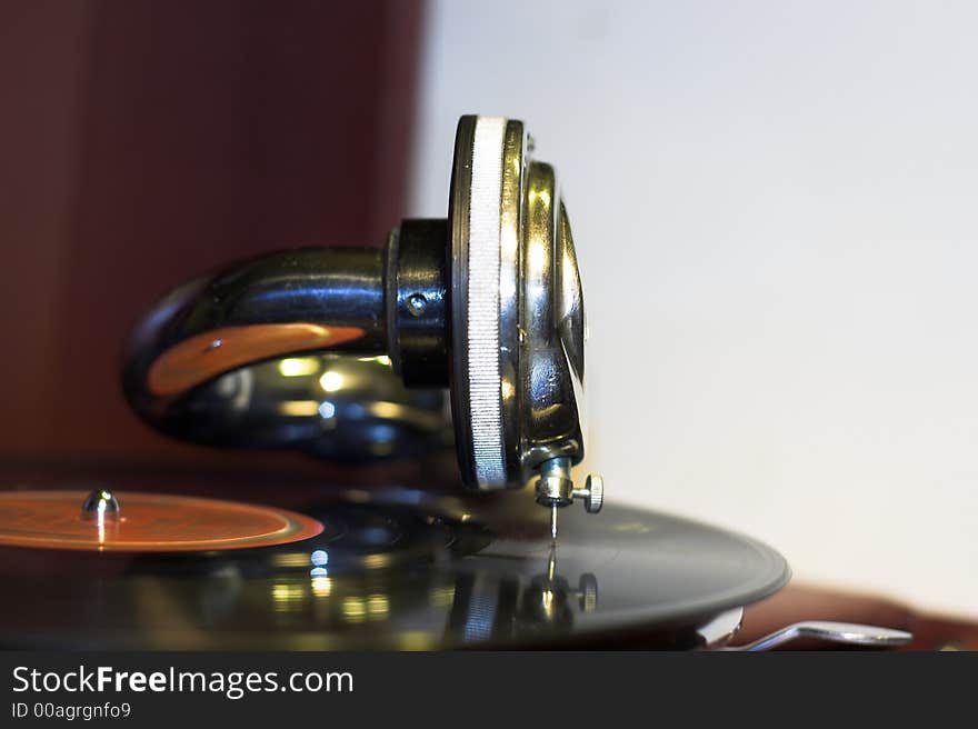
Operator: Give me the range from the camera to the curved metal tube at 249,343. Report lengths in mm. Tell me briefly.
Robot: The curved metal tube at 249,343 has a depth from the camera of 281 mm.
